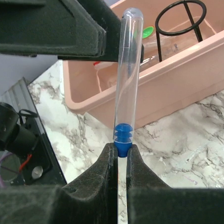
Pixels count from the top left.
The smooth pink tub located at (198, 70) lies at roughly 12.2 inches from the camera.
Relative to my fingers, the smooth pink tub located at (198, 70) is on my right.
